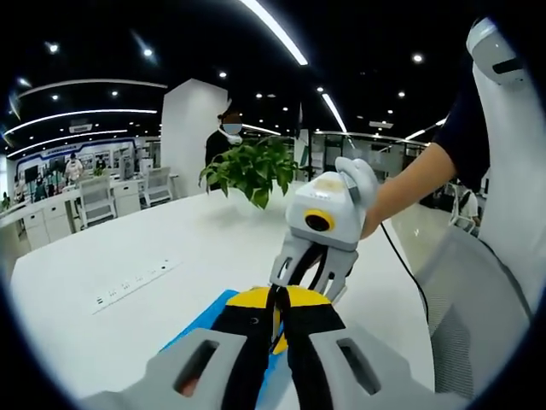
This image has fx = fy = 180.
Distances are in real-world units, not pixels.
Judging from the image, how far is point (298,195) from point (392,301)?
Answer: around 32.3 centimeters
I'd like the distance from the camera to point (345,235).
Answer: around 15.1 centimeters
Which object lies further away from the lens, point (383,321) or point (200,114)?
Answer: point (200,114)
